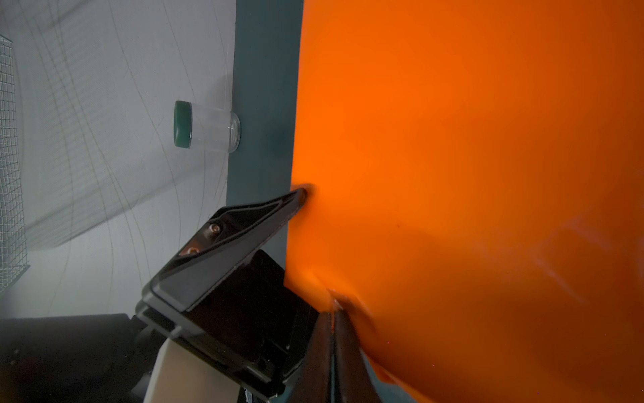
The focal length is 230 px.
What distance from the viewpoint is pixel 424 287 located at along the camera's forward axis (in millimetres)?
72

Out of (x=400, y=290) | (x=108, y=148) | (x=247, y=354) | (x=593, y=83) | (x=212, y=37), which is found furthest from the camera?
(x=212, y=37)

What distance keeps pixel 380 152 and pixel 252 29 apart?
0.49m

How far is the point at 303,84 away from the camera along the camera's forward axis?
111 mm

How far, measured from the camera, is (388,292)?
0.258 feet

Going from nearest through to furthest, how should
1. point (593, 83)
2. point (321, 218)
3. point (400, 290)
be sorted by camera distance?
point (593, 83) → point (400, 290) → point (321, 218)

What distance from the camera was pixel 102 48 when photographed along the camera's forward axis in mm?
429

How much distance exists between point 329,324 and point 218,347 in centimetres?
8.3

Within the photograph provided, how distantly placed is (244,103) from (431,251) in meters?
0.50

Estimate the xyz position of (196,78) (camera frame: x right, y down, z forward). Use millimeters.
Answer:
(-315, -254, 525)

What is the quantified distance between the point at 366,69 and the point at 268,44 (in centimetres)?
36.0

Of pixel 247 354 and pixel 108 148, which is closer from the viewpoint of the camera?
pixel 247 354

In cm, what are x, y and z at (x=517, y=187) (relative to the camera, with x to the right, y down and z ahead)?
(4.6, -0.2, 5.6)

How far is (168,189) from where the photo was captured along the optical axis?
0.53 m

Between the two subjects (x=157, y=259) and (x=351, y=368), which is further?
(x=157, y=259)

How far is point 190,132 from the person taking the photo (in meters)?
0.42

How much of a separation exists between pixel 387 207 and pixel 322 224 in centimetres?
3.5

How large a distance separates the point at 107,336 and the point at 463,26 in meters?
0.23

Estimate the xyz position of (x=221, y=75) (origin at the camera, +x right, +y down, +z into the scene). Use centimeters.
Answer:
(-27.0, -27.5, 55.3)

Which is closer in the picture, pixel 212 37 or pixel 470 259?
pixel 470 259

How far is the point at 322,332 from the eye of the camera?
0.245 ft

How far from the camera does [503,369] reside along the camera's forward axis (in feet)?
0.20

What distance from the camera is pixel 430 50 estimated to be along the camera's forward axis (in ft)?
0.22
